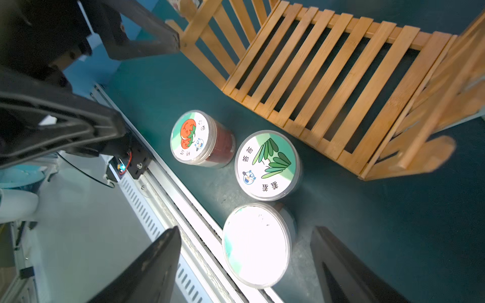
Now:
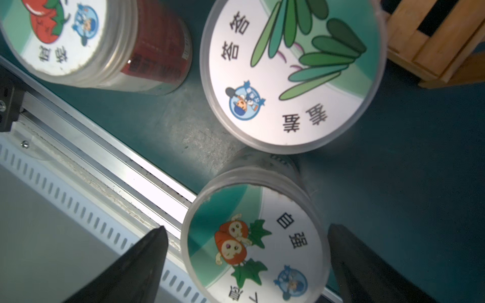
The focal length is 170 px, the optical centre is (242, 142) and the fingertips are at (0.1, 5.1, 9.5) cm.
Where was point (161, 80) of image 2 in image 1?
[218, 162]
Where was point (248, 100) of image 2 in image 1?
[250, 177]
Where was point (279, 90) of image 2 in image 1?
[261, 174]
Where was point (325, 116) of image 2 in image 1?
[277, 186]
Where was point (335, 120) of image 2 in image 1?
[281, 188]
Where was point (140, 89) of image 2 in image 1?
[209, 165]
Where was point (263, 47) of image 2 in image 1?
[256, 158]
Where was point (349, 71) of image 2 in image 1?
[285, 170]
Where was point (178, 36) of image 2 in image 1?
[229, 143]
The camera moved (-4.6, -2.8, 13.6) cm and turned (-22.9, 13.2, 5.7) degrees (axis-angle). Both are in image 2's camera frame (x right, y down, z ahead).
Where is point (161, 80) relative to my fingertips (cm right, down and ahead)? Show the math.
Same point in image 1: (218, 162)
Lens distortion: small, but non-square pixels can throw off triangulation
Estimated depth ~ 15.0 cm
Right of the camera ~ -7.2 cm
Down from the camera ~ -5.1 cm
From the fingertips = (right, down, depth) - fingertips = (-7.2, -5.1, 15.0) - (0.1, 5.1, 9.5) = (-7.3, -10.2, 5.5) cm
Between the fingers? no
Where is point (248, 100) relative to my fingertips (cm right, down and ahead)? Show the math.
Same point in image 1: (250, 177)
Lens distortion: small
Without the rotation = (250, 177) rotated by (22.9, -13.2, -5.7) degrees = (210, 109)
Disparity in x = 210 - 248 = -38 px
Pixels from centre = 210 - 242 = -32 px
Depth = (focal length * move right - pixels from centre * move ahead) / disparity = (170 * (-4.6) - (-32) * 13.6) / (-38) = (-782 - (-435.2)) / (-38) = -346.8 / (-38) = 9.1 cm
Right of the camera ~ 0.3 cm
Down from the camera ~ -2.1 cm
From the fingertips = (right, down, depth) - fingertips = (0.3, -2.1, 9.1) - (0.1, 5.1, 9.5) = (0.2, -7.2, -0.4) cm
Between the fingers? no
